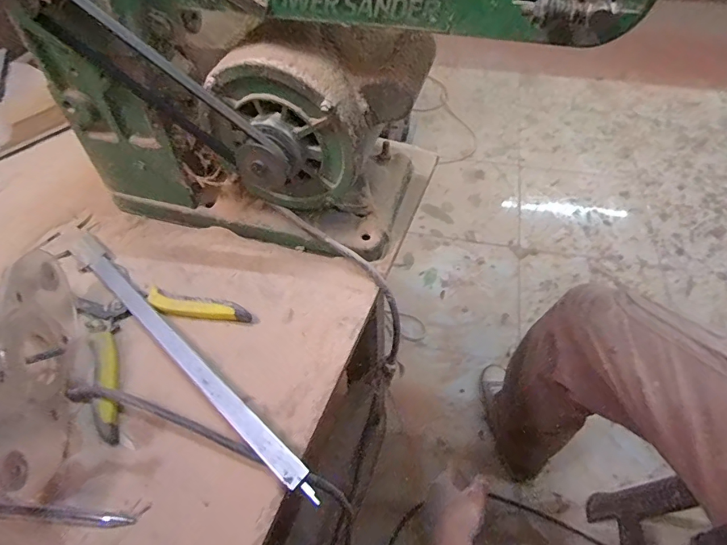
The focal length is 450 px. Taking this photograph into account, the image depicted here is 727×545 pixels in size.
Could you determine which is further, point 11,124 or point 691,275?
point 691,275

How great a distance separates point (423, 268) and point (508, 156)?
617 mm

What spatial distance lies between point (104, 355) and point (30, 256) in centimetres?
10.5

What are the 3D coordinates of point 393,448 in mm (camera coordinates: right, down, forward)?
(68, 408, 1038)

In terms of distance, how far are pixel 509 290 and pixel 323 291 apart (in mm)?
972

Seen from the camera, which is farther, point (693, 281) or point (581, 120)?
point (581, 120)

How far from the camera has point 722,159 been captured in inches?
62.25

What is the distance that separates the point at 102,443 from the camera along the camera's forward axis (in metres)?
0.336

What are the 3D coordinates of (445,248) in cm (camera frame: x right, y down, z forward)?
(24.8, -7.2, 137.3)

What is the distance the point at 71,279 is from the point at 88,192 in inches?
4.69

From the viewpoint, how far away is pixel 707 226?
4.587 ft

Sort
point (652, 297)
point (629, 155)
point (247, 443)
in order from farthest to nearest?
1. point (629, 155)
2. point (652, 297)
3. point (247, 443)

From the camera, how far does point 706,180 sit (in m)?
1.513

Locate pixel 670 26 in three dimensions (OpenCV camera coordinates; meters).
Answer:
(1.501, -1.202, 2.221)

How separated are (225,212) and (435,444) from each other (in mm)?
806

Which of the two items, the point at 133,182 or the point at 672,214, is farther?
the point at 672,214

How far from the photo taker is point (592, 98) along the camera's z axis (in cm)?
181.0

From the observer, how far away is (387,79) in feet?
1.110

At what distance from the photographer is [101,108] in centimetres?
39.3

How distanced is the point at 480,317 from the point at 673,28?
6.679 ft

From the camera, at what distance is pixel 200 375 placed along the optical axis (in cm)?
35.0

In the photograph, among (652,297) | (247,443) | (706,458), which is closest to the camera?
(247,443)

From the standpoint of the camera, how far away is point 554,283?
1.276 m
